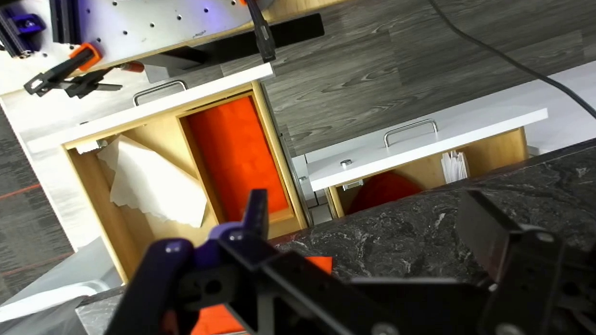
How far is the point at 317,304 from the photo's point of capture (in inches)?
3.12

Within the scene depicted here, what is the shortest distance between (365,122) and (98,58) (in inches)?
44.08

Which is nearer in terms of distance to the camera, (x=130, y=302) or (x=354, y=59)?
(x=130, y=302)

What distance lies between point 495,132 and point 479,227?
22.55 inches

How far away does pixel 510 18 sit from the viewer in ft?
4.532

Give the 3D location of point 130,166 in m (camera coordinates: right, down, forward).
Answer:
(-0.342, -0.002, 0.720)

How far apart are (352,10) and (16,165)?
1500mm

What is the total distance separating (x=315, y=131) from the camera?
1476mm

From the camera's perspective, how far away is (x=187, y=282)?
104 mm

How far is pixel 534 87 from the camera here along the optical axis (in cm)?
123.4

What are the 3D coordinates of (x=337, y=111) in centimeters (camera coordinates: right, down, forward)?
(16.5, -23.2, 145.6)

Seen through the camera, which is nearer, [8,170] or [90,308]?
[90,308]

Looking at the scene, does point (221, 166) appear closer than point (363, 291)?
No

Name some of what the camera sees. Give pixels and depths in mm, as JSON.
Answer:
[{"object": "open drawer", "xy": [163, 134], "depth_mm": 718}, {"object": "wooden divider", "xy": [199, 167], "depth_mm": 685}]

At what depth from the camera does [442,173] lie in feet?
2.398

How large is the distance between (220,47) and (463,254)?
3.467 feet

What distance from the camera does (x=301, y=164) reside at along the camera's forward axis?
1.208m

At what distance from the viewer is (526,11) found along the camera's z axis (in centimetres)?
137.6
